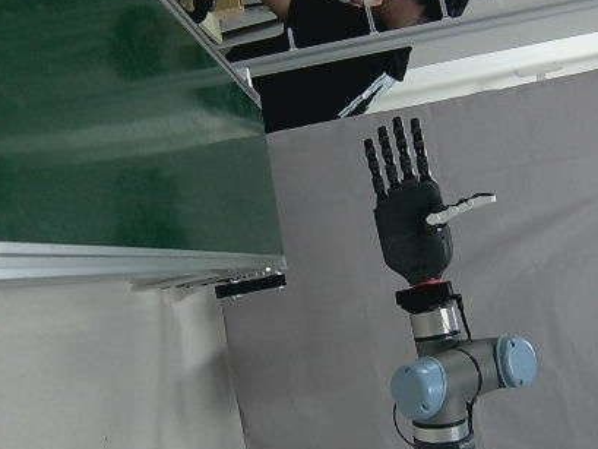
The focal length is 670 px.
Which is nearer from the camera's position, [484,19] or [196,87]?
[196,87]

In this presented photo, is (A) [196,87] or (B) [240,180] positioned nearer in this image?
(A) [196,87]

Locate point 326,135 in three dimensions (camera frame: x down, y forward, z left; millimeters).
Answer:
(-182, 1388, -57)

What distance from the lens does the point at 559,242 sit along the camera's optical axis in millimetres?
1321

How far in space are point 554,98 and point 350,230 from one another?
0.484 meters

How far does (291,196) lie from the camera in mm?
1386

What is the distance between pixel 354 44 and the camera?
140.0 cm

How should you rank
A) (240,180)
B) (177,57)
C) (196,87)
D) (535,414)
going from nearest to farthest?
(177,57)
(196,87)
(240,180)
(535,414)

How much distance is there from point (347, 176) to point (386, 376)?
0.414 meters

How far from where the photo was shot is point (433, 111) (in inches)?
53.67

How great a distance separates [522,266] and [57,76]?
109.0 cm

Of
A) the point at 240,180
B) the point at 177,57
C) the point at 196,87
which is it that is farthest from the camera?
the point at 240,180

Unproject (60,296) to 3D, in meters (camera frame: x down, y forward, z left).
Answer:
(0.082, 0.779, 0.270)

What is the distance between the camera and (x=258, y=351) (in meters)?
1.392

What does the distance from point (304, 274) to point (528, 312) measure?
0.456 meters

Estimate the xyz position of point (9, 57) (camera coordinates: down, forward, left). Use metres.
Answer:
(-0.090, 0.380, 0.156)

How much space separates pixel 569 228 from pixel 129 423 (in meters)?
0.911

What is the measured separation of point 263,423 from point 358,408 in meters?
0.202

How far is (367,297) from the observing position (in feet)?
4.445

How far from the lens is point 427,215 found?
105.2cm

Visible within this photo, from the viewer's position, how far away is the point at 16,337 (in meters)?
0.680

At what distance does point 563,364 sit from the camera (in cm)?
130.6

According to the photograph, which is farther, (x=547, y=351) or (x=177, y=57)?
(x=547, y=351)
